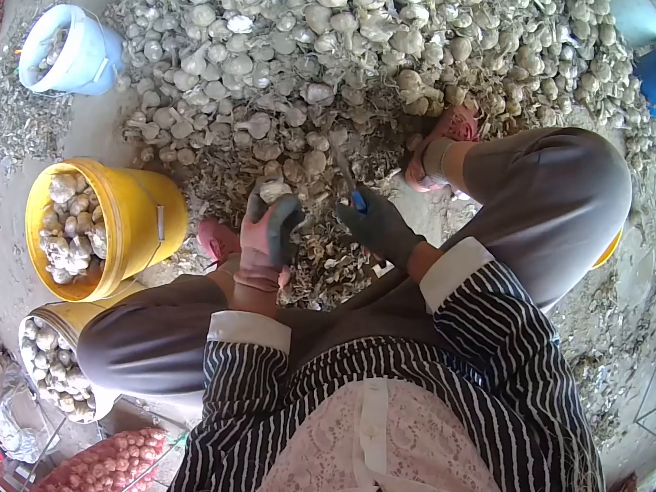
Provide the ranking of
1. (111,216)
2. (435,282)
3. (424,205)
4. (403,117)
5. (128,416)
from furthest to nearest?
(128,416) → (424,205) → (403,117) → (111,216) → (435,282)

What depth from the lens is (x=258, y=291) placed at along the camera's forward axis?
0.425m

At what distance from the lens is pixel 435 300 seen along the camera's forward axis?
37.4 cm

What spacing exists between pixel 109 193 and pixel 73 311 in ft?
1.001

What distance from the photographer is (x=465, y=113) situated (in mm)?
603

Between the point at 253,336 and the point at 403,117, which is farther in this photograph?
the point at 403,117

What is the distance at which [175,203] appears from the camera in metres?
0.720

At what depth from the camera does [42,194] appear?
0.466 meters

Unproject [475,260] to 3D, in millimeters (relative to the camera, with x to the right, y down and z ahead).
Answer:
(181, 15, 358)

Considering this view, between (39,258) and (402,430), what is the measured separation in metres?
0.753

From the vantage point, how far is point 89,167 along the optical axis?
44.6 centimetres

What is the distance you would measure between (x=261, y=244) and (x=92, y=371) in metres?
0.320

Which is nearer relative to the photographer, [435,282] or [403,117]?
[435,282]

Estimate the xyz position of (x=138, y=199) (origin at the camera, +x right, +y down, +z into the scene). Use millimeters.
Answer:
(-358, -96, 530)

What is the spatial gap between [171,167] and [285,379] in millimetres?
622

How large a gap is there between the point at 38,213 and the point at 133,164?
1.063 ft

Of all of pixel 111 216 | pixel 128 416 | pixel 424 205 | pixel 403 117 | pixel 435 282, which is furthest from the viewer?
pixel 128 416

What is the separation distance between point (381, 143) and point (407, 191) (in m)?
0.125

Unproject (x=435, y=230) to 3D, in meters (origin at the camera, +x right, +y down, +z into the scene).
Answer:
(0.258, -0.038, 0.728)

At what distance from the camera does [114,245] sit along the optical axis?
1.512 ft

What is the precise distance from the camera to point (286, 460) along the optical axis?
22.1cm

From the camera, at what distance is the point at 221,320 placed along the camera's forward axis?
40.7 centimetres
